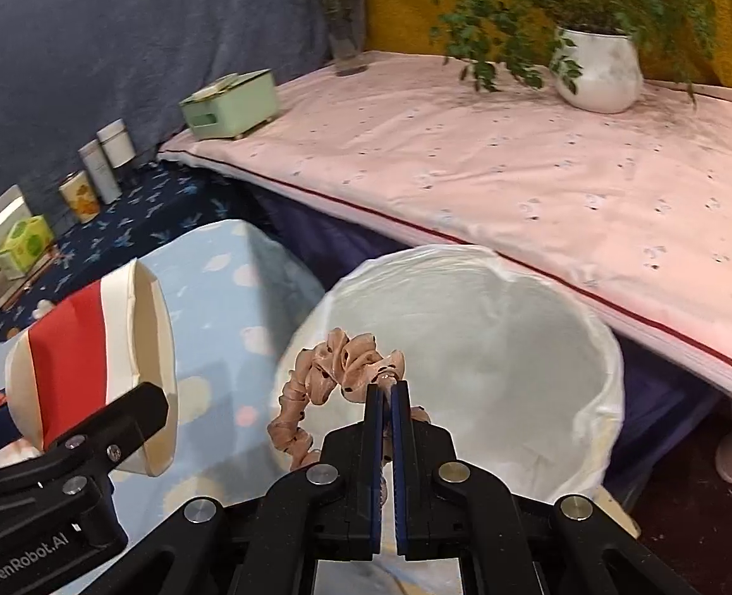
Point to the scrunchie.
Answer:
(335,368)

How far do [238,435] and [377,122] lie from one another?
52.5cm

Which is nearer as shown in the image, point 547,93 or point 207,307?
point 207,307

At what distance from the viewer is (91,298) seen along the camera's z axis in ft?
0.46

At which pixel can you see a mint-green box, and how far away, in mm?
(229, 104), 663 mm

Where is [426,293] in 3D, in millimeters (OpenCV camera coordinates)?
(55, -4, 358)

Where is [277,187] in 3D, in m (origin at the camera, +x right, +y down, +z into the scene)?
(-0.128, -0.156, 0.536)

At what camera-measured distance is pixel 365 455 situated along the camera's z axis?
0.290 feet

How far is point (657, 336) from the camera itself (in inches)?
8.90

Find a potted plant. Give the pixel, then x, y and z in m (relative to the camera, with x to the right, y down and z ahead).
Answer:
[598,65], at (0.339, -0.348, 0.431)

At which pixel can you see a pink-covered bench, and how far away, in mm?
(607,204), 322 mm

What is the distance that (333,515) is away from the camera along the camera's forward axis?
71mm

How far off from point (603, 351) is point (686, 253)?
13.8 cm

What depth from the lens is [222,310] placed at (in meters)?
0.39

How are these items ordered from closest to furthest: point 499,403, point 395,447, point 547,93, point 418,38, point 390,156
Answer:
1. point 395,447
2. point 499,403
3. point 390,156
4. point 547,93
5. point 418,38

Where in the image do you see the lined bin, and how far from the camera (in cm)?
(576, 331), 26.6 cm

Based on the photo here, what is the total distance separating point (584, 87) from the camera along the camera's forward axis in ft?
1.54

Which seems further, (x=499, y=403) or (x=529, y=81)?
(x=529, y=81)

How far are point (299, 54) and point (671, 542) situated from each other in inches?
58.48

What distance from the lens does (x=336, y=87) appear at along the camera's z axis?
88.6cm

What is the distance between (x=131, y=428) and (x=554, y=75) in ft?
2.19

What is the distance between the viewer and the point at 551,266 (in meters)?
0.28
